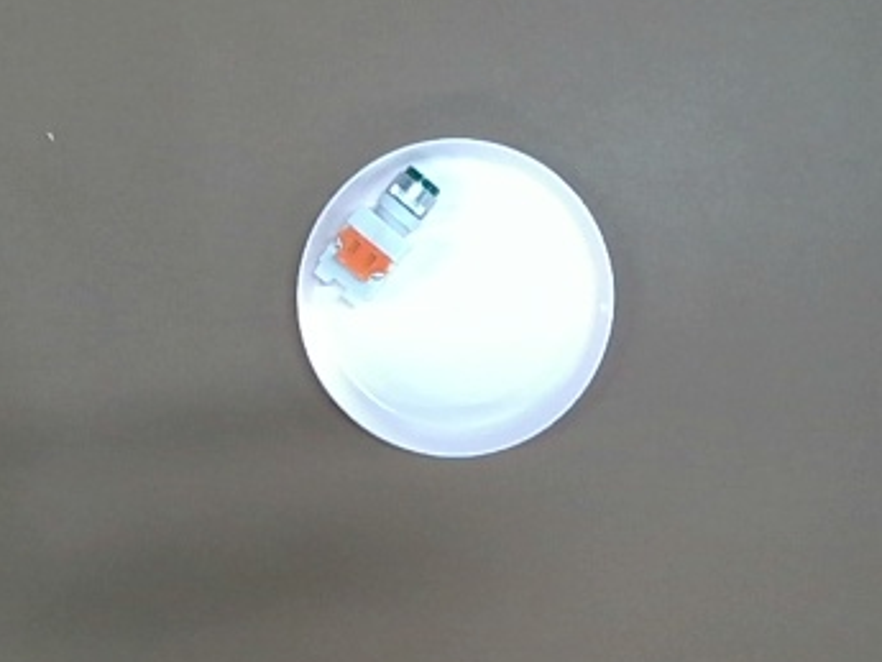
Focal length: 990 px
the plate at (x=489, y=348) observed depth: 59.6 cm
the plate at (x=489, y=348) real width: 18.6 cm
